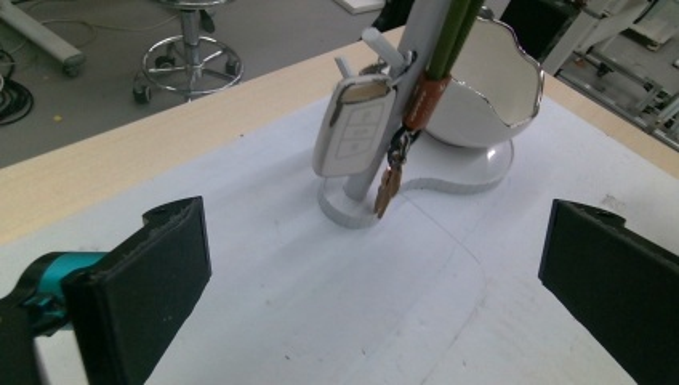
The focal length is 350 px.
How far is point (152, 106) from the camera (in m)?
1.177
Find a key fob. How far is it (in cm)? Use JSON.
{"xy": [364, 95], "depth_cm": 18.5}
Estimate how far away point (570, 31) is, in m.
1.652
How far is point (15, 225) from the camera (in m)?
0.243
